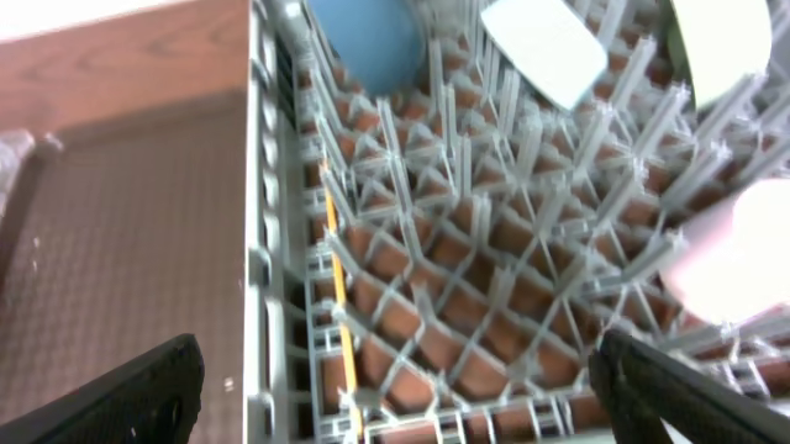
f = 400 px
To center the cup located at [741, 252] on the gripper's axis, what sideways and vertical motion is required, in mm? right 207 millimetres, down 44 millimetres
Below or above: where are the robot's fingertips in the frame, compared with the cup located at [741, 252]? below
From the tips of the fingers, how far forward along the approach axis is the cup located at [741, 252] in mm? about 136 millimetres
